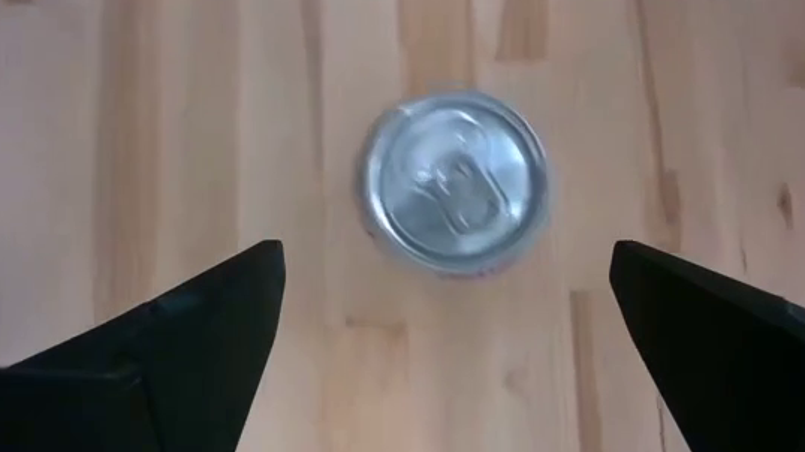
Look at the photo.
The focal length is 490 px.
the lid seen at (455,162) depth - 144 millimetres
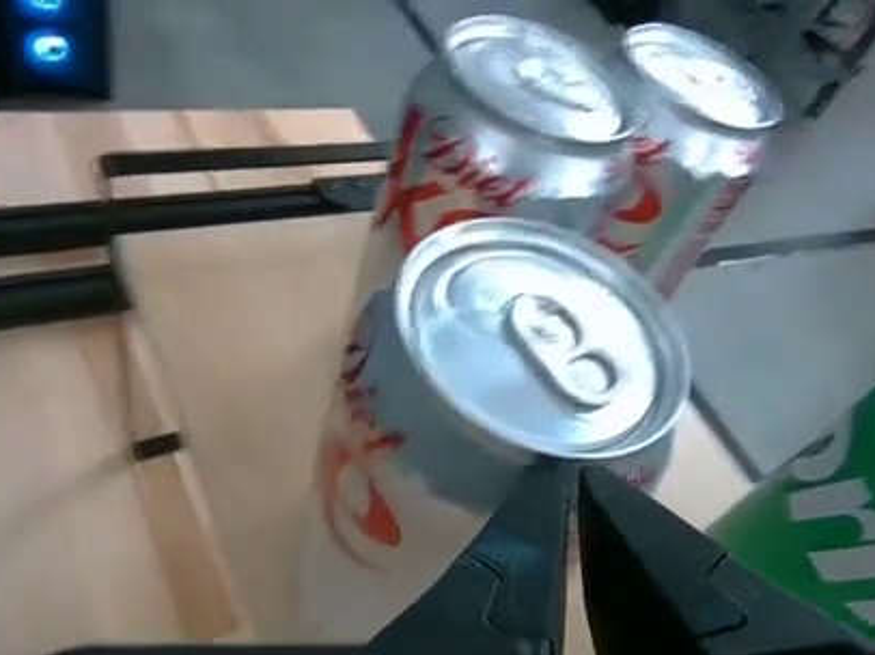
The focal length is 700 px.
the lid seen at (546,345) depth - 120 millimetres
